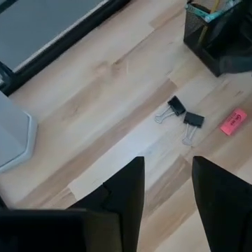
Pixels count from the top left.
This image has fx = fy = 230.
Compute the depth of the small pink eraser at (232, 121) in camera coordinates.
A: 22.0cm
B: 38.4cm
-> B: 38.4cm
Determine whether the point at (228, 45) is positioned at a distance of less than 90cm from the camera.
A: Yes
B: No
-> A: Yes
Is the point at (29, 62) or the point at (72, 170) the nearer one?
A: the point at (72, 170)
B: the point at (29, 62)
-> A: the point at (72, 170)
Can you tell me whether the point at (136, 135) or the point at (141, 18) is closer to the camera?
A: the point at (136, 135)
B: the point at (141, 18)
-> A: the point at (136, 135)
Estimate, in the real 3D scene, the distance from the point at (29, 62) to the small pink eraser at (232, 121).
A: 19.0cm
B: 8.8cm
C: 41.1cm
D: 88.6cm
-> C: 41.1cm
